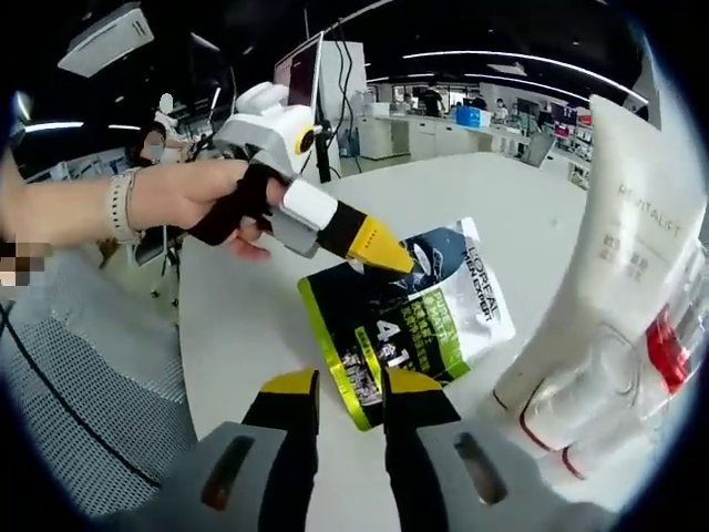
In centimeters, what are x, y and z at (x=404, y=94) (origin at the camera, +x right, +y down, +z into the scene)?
(123.3, -399.6, 429.0)

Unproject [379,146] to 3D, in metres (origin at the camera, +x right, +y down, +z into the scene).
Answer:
(0.415, -1.808, 3.212)

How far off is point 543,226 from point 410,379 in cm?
40.9

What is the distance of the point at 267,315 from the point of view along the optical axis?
21.6 cm

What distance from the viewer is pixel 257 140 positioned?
134 millimetres

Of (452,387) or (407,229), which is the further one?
(407,229)

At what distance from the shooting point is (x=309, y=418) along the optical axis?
6.9 cm

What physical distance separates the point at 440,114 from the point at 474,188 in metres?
4.66

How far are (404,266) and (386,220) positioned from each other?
209 mm

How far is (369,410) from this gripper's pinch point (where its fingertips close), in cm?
3.9

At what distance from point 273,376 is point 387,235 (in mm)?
138

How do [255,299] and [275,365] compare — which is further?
[255,299]

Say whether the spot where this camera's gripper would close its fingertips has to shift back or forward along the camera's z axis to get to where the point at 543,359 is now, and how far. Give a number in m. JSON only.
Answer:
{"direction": "back", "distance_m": 0.058}

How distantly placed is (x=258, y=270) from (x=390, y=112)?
3.85 meters

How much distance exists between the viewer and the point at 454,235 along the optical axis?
17.2 centimetres

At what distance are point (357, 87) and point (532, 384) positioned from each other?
445.3cm

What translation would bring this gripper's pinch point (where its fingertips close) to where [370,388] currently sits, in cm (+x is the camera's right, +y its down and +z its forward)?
(0.1, 2.4, 0.9)

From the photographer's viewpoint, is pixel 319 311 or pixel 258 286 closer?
pixel 319 311

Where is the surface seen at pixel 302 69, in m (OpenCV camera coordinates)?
(-0.116, -0.467, 0.400)

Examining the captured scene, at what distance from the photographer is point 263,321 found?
20.9 centimetres

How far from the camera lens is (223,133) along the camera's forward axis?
0.445 feet

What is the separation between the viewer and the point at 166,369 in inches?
6.29

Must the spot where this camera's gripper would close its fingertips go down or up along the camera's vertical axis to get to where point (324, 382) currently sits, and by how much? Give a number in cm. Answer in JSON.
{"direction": "down", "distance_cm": 3.2}

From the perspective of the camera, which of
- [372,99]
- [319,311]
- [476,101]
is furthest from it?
[476,101]

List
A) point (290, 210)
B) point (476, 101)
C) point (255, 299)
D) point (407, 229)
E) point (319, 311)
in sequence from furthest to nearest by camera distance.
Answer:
point (476, 101) > point (407, 229) > point (255, 299) > point (319, 311) > point (290, 210)

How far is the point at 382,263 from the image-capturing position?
14.8 cm

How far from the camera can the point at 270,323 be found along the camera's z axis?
20.8 cm
